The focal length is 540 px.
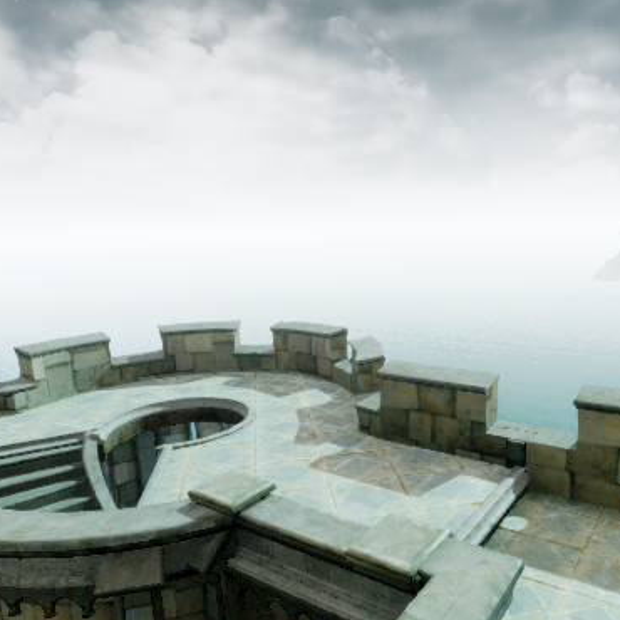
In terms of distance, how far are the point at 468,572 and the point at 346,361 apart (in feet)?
31.4

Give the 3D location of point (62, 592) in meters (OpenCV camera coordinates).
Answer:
(-3.63, 4.32, 8.48)

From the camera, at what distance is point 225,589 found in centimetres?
858

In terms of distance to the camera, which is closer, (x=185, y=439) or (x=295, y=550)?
(x=295, y=550)

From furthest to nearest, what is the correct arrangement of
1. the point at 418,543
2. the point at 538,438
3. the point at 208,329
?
the point at 208,329
the point at 538,438
the point at 418,543

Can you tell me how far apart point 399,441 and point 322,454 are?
1597mm

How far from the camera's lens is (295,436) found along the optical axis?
1152cm

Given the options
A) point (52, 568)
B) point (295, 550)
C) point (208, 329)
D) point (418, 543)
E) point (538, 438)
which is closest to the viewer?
point (418, 543)

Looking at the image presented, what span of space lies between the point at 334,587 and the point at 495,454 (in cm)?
385

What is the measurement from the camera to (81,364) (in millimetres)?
16007

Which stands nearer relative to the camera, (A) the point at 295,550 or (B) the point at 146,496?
(A) the point at 295,550

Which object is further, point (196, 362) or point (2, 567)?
point (196, 362)

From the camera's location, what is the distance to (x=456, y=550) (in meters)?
6.50

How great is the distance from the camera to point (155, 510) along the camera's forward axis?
8582 millimetres

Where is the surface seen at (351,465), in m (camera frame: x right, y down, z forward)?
(0.83, 2.96, 9.86)

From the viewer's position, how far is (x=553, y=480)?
28.3ft

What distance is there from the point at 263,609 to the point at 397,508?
2670 mm

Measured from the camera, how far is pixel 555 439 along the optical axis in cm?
872

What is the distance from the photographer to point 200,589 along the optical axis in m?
8.69

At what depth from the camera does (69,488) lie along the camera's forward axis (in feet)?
38.8

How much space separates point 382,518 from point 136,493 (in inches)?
456

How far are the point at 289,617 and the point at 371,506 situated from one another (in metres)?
2.05

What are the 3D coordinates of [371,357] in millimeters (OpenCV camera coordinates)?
(1442, 1144, 11855)
